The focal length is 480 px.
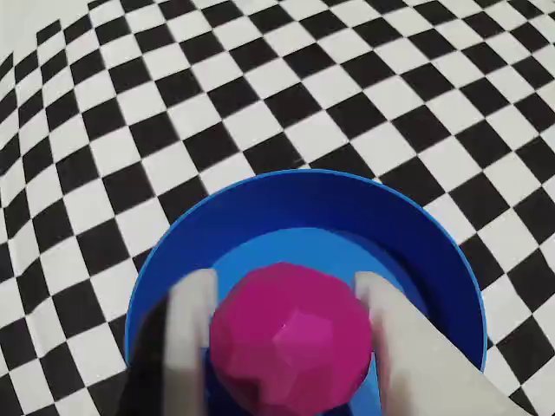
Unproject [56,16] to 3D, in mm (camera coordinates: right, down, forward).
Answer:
(-167, -123, 244)

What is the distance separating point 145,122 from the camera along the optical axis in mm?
202

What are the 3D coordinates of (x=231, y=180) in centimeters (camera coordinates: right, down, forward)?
(-3.2, -1.0, 18.9)

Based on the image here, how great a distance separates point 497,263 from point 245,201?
3.79 inches

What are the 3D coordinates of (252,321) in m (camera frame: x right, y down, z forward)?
(-0.011, 0.021, 0.085)

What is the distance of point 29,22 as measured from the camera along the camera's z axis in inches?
9.77

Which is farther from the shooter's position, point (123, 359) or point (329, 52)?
point (329, 52)

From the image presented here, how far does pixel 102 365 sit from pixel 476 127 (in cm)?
18.3

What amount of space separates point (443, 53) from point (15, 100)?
9.35 inches

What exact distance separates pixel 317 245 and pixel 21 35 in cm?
25.0

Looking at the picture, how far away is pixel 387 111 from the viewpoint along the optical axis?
0.201 m

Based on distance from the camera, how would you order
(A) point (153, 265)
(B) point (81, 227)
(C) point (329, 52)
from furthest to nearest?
(C) point (329, 52) → (B) point (81, 227) → (A) point (153, 265)

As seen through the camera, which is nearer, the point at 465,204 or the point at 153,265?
the point at 153,265

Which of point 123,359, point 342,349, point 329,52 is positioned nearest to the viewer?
point 342,349

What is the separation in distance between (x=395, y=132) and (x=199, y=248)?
94mm

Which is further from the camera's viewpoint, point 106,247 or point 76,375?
point 106,247

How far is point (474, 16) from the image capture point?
232 mm

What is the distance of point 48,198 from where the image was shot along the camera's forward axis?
0.600ft

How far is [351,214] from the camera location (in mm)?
162

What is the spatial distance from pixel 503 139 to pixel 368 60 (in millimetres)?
74

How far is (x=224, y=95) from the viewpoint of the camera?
21.0 centimetres

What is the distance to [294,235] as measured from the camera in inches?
6.93

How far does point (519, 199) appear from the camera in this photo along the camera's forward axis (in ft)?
0.591
